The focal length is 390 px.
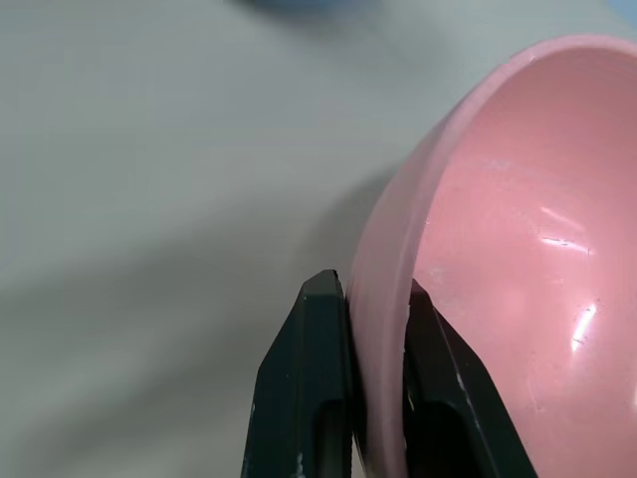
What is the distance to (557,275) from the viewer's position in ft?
0.470

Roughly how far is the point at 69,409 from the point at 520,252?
149 mm

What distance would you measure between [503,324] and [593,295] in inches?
1.63

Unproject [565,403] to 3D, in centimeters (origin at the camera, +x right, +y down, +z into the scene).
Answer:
(9.1, 5.9, 13.9)

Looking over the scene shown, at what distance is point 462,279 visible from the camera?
5.16 inches

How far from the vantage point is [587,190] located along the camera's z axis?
0.452 ft

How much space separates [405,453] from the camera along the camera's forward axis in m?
0.061

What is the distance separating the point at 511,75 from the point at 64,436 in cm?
13.4

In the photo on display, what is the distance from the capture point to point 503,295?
136mm

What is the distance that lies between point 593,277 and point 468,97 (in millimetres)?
117

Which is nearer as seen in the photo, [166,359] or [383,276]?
[383,276]

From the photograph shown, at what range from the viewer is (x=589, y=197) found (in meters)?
0.139

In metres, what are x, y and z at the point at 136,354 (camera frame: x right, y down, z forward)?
(-0.052, 0.034, 0.116)

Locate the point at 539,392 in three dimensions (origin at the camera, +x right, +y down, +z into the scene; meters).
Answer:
(0.080, 0.054, 0.137)

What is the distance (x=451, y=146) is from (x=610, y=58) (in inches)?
1.94

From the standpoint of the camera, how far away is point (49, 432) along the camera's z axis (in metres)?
0.102

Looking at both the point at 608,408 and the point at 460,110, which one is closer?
the point at 460,110

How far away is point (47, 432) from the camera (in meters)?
0.101

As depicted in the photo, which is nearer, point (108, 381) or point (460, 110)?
point (460, 110)

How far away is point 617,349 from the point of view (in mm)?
144
